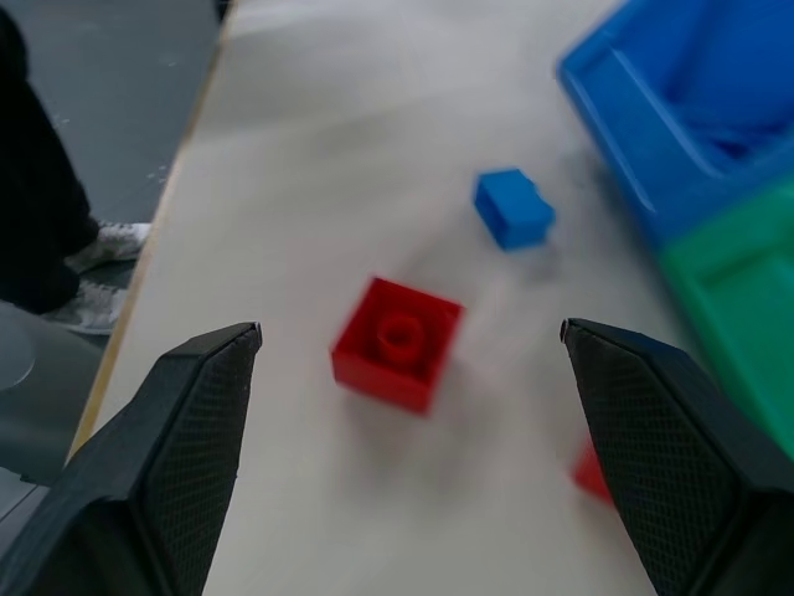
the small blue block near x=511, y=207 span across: 2.4 cm
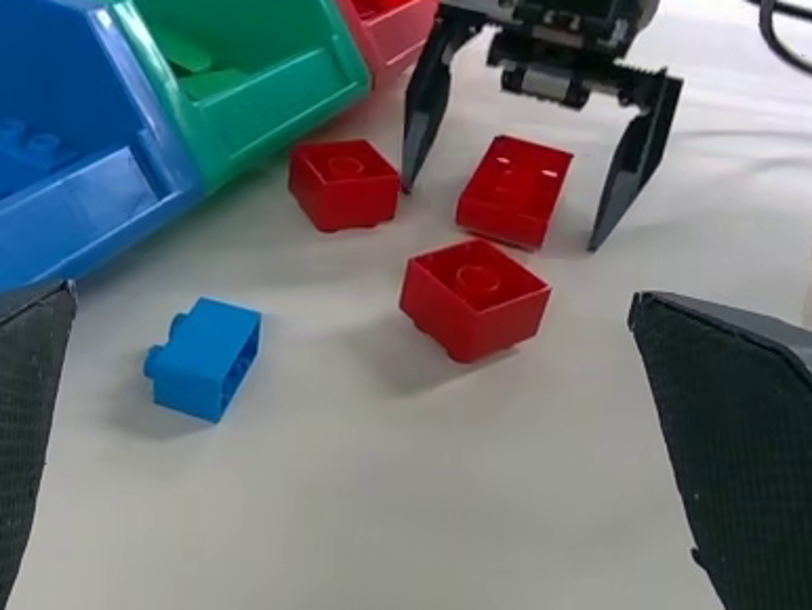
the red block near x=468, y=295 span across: 4.2 cm
